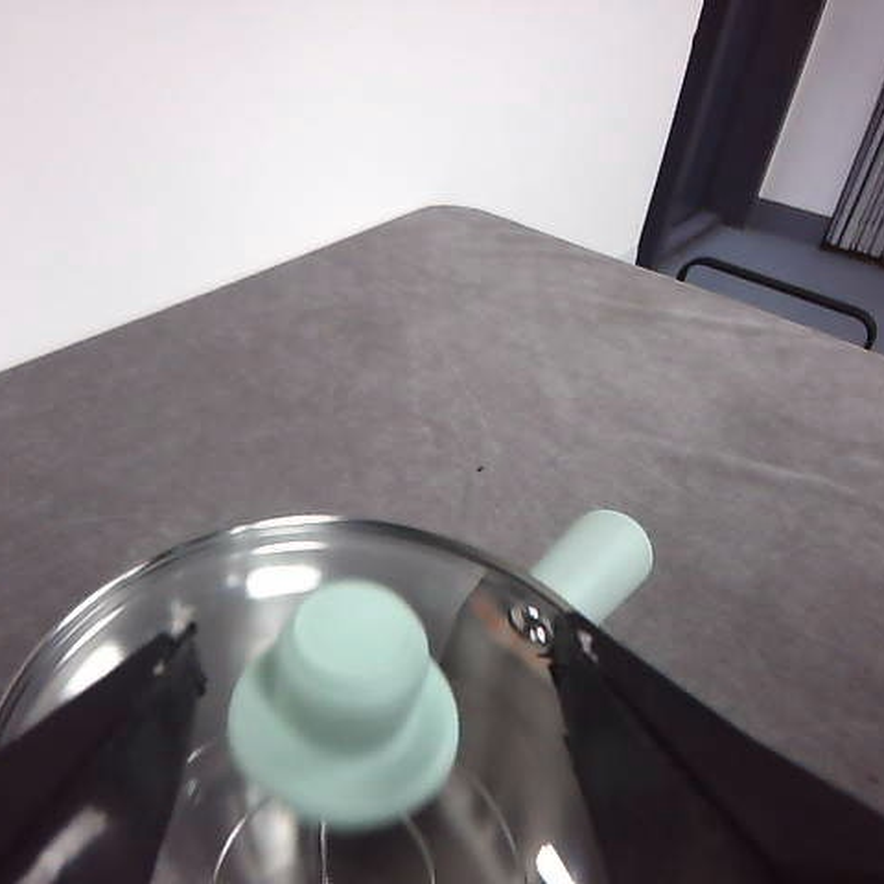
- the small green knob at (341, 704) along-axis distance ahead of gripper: 3 centimetres
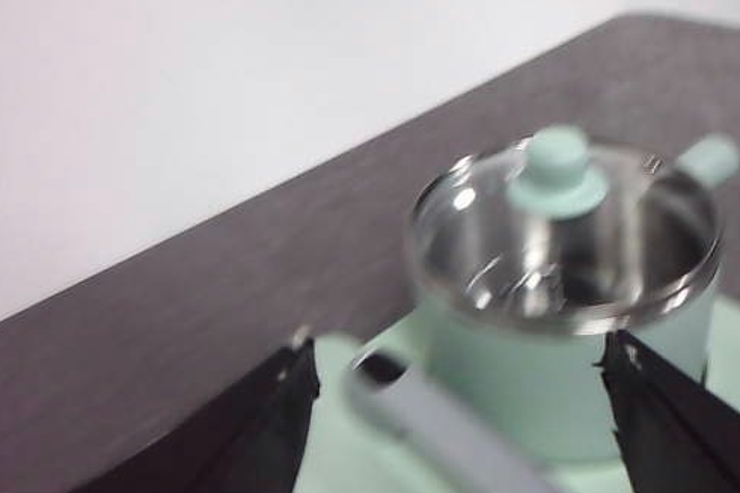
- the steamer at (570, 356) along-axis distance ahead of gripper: 15 centimetres
